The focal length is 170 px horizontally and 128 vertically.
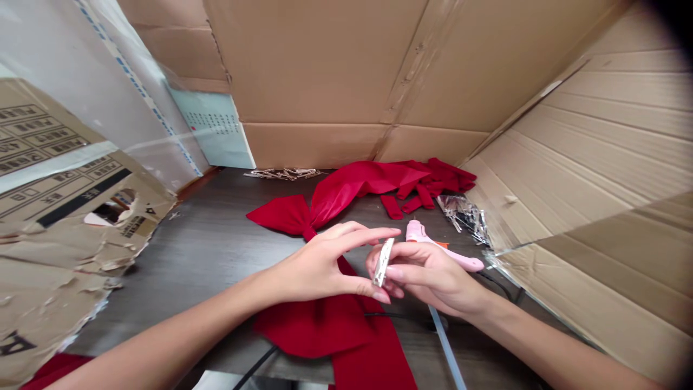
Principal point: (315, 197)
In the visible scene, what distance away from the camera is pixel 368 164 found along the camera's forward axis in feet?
1.396

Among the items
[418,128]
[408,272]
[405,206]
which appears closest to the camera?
[408,272]

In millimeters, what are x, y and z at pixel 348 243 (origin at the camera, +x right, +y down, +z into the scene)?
(32, 59, 170)

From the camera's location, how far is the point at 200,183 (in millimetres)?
463

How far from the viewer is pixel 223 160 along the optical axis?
498 millimetres

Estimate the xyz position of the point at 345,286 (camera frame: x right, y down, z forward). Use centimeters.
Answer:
(2.8, 11.2, 16.5)

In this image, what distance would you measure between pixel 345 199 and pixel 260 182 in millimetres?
232

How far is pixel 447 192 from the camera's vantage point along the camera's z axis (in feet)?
1.610

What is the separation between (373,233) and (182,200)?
1.365 ft

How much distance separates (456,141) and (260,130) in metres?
0.504

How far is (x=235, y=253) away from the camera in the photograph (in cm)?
28.1

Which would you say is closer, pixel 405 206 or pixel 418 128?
pixel 405 206

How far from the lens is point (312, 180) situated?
489mm

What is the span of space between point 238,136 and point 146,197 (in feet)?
0.831

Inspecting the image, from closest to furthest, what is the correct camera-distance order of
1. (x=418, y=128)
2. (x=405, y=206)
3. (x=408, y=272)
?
(x=408, y=272), (x=405, y=206), (x=418, y=128)

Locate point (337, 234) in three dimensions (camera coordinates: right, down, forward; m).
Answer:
(0.023, 0.053, 0.186)

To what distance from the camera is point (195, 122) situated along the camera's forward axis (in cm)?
41.4

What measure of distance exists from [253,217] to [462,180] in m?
0.514

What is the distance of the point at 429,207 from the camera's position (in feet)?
1.335

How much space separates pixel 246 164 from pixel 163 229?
28.2 cm

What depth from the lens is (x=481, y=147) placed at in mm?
460

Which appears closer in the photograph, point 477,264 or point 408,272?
point 408,272

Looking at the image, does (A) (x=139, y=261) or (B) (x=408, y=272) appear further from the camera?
(A) (x=139, y=261)
